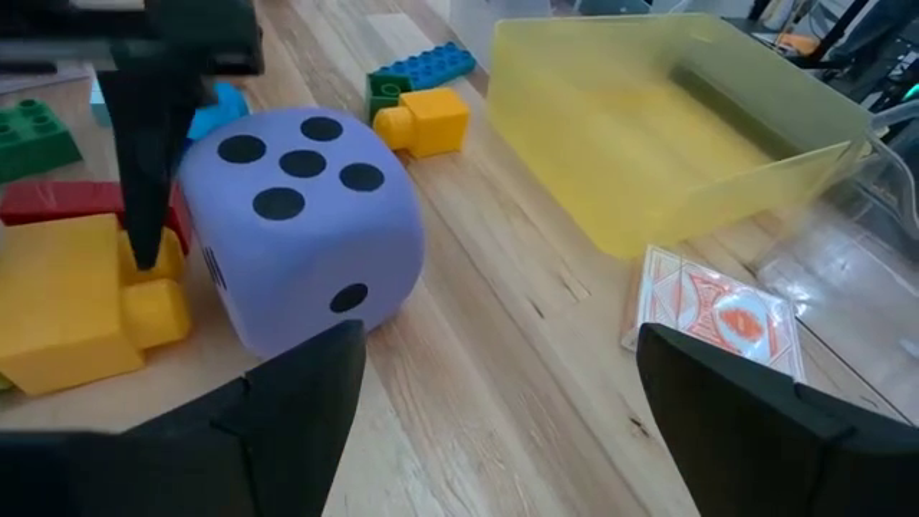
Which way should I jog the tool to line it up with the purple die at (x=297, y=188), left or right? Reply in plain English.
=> Should be left.
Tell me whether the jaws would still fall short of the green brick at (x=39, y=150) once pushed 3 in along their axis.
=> yes
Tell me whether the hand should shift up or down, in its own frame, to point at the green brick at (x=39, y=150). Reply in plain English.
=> To aim directly at the green brick at (x=39, y=150), the end effector must shift, in its own frame, up.
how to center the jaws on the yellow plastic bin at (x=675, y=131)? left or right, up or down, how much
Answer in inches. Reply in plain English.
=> Jog 7.0 in to the right and 0.7 in up.
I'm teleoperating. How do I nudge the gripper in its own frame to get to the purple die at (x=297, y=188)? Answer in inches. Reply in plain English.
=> Measured from the fingertips in the gripper frame, the purple die at (x=297, y=188) lies 2.7 in to the left, 0.8 in up and 2.8 in forward.
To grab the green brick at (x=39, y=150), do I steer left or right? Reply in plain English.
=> That's left.
